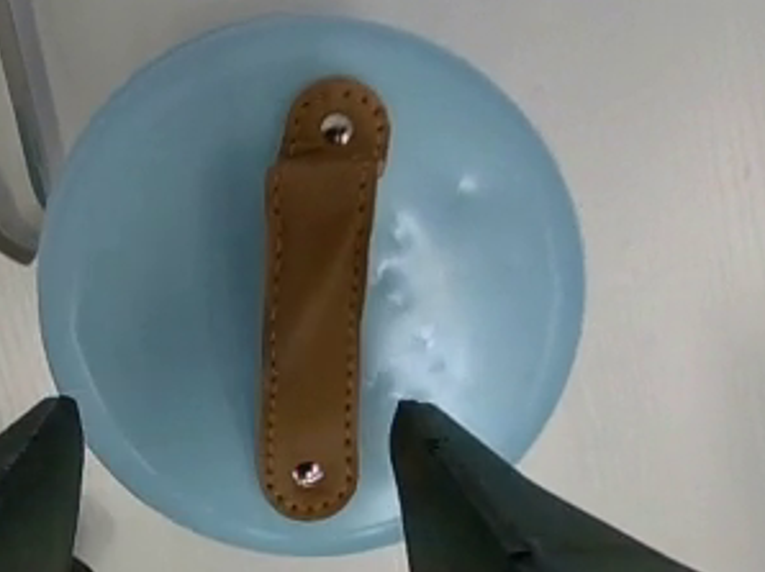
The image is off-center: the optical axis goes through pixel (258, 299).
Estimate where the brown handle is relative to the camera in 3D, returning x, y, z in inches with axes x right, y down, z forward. (0.6, -1.1, 7.1)
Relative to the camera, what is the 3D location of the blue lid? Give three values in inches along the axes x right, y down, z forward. (-0.8, -0.5, 7.5)
